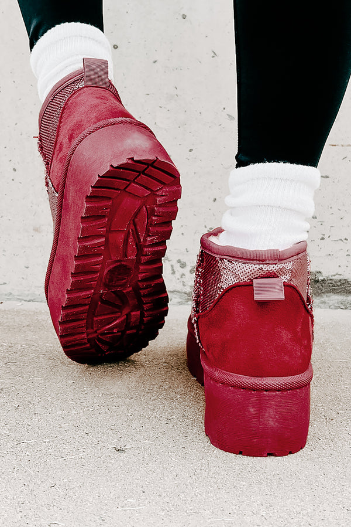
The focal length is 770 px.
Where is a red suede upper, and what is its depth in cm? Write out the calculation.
Location: (257, 333)
Edge pixels: (198, 326), (311, 340)
Span in the image = √((311 − 198)² + (340 − 326)²) = 114 px
Physical span ≈ 9.1 cm
Distance from the camera = focal length × physical span ÷ span in the image = 770 × 9.1 ÷ 114 = 61.5 cm
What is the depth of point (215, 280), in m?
0.635
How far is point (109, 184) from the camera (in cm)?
60.4
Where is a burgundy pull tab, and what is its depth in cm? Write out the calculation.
Location: (268, 289)
Edge pixels: (253, 289), (283, 289)
Span in the image = 283 − 253 = 30 px
Physical span ≈ 2.3 cm
Distance from the camera = focal length × physical span ÷ span in the image = 770 × 2.3 ÷ 30 = 59.0 cm
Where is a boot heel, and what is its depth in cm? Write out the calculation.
Location: (257, 413)
Edge pixels: (206, 408), (309, 417)
Span in the image = √((309 − 206)² + (417 − 408)²) = 103 px
Physical span ≈ 8.2 cm
Distance from the camera = focal length × physical span ÷ span in the image = 770 × 8.2 ÷ 103 = 61.3 cm
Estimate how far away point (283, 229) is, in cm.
62.3
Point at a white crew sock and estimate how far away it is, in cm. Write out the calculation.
Location: (268, 206)
Edge pixels: (218, 243), (317, 169)
Span in the image = √((317 − 218)² + (243 − 169)²) = 124 px
Physical span ≈ 10.0 cm
Distance from the camera = focal length × physical span ÷ span in the image = 770 × 10.0 ÷ 124 = 62.1 cm
